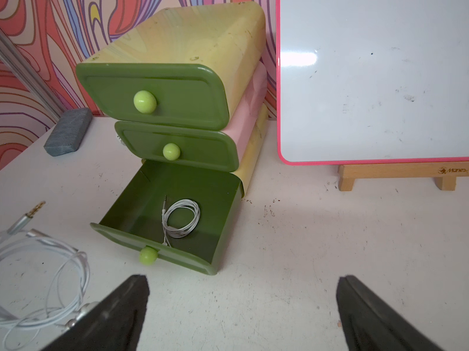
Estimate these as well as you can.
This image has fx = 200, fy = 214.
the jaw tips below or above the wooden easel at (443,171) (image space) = below
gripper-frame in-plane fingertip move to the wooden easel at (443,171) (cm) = 29.1 to the right; 3.7 down
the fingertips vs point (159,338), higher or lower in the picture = higher
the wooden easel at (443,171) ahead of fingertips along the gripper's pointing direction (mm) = 202
